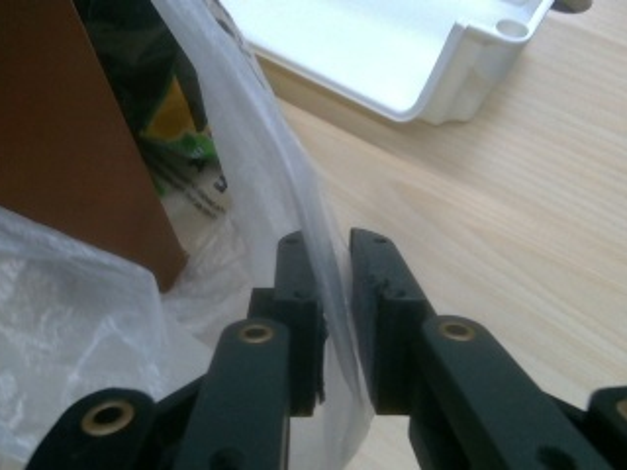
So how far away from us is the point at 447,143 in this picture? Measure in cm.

28.1

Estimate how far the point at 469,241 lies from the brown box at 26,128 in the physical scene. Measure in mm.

218

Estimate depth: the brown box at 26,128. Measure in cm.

9.5

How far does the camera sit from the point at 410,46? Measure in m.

0.327

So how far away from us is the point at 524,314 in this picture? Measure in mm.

228

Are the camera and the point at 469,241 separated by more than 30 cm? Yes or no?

No.

